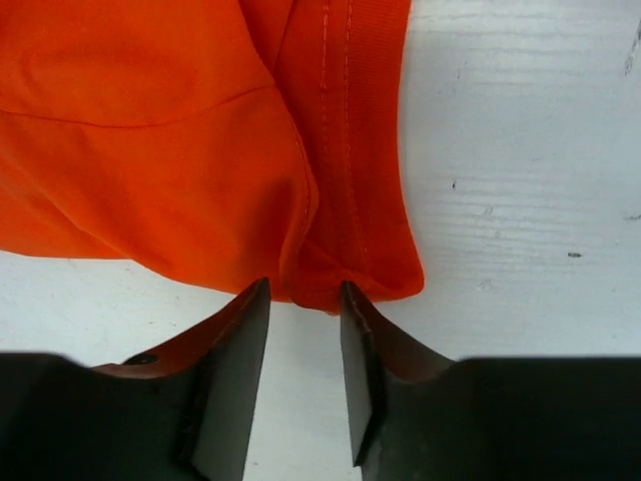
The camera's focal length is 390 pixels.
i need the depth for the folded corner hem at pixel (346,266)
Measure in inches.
Roughly 6.2 inches from the viewpoint.
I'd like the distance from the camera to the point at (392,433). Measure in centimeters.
About 6.0 centimeters.
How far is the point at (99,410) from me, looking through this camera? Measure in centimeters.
It's roughly 3.8 centimeters from the lens.
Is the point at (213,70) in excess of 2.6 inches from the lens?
yes
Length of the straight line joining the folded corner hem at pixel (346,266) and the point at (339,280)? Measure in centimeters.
roughly 0.6 centimeters
